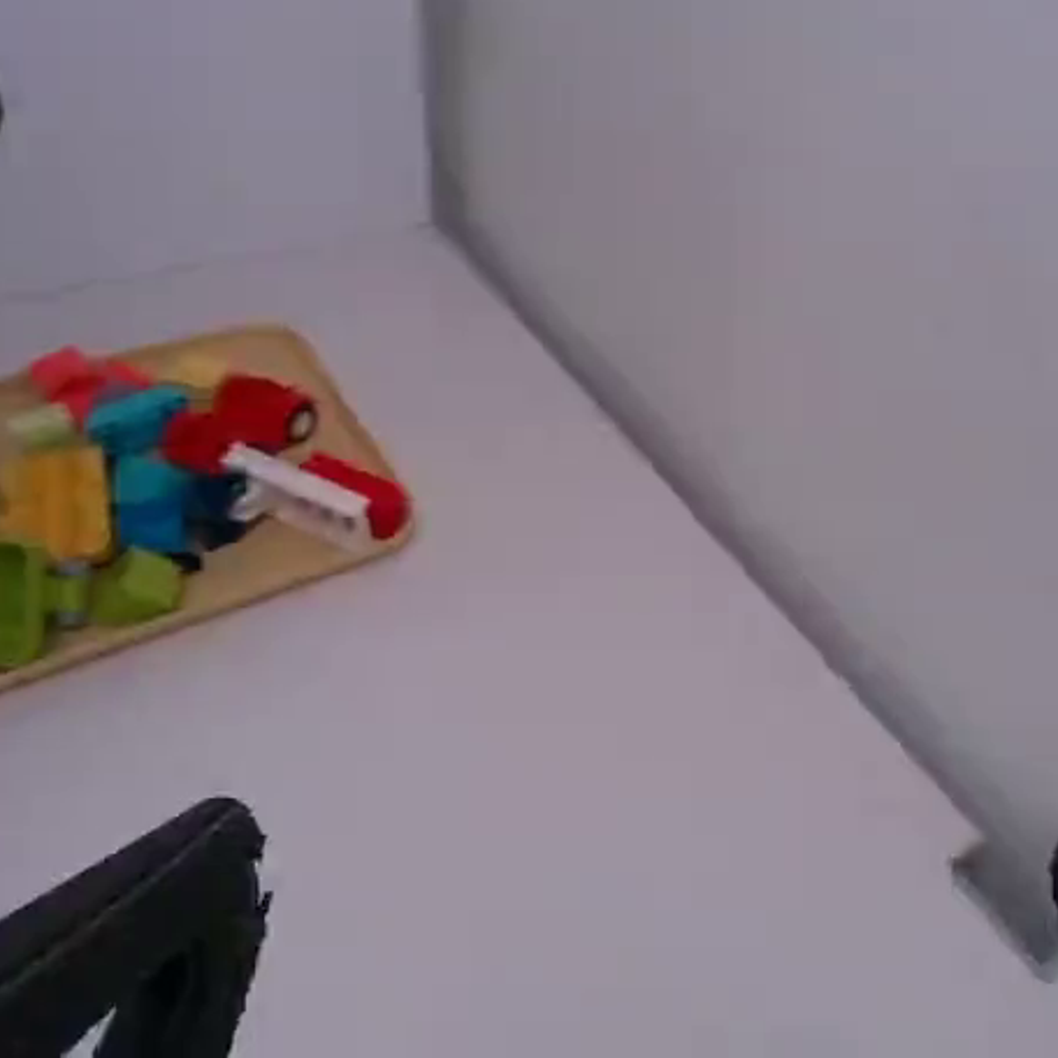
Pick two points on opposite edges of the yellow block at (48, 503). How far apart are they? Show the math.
True span ≈ 5.8 cm
Edges: (8, 503), (107, 503)
Span in the image = 107 - 8 = 99 px
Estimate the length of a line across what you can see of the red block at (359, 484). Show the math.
True span ≈ 6.6 cm
Edges: (329, 455), (402, 526)
Span in the image = sqrt((402 - 329)^2 + (526 - 455)^2) = 102 px
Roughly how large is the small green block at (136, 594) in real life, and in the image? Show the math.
True span ≈ 4.1 cm
Edges: (136, 548), (136, 622)
Span in the image = 622 - 548 = 74 px
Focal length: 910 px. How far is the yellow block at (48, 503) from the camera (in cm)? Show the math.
Distance from the camera = focal length * true span / span in the image = 910 * 5.8 / 99 = 53.3 cm
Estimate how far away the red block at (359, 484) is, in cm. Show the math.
Distance from the camera = focal length * true span / span in the image = 910 * 6.6 / 102 = 58.9 cm
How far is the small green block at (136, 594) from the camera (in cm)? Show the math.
Distance from the camera = focal length * true span / span in the image = 910 * 4.1 / 74 = 50.4 cm
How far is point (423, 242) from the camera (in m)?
0.857
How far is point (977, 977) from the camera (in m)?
0.422
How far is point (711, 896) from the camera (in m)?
0.434
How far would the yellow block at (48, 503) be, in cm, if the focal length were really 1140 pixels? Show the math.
Distance from the camera = focal length * true span / span in the image = 1140 * 5.8 / 99 = 66.8 cm
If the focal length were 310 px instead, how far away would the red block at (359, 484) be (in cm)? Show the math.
Distance from the camera = focal length * true span / span in the image = 310 * 6.6 / 102 = 20.1 cm
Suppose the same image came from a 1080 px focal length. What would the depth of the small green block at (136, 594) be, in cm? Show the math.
Distance from the camera = focal length * true span / span in the image = 1080 * 4.1 / 74 = 59.8 cm
